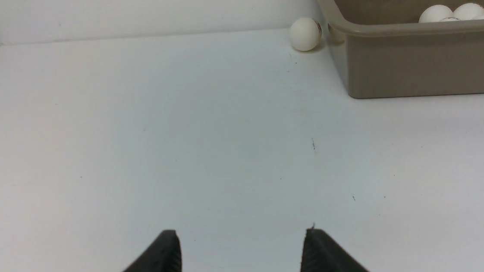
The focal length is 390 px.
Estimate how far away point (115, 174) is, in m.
0.35
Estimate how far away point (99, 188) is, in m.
0.34
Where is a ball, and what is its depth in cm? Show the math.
Pixel: (305, 34)
Edges: (305, 17), (305, 51)
Size in pixels = 51 − 17 = 34 px
Real size ≈ 4.2 cm
Distance from the camera = focal length × real size ÷ size in pixels = 390 × 4.2 ÷ 34 = 48.2 cm
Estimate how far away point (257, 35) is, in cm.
56.1
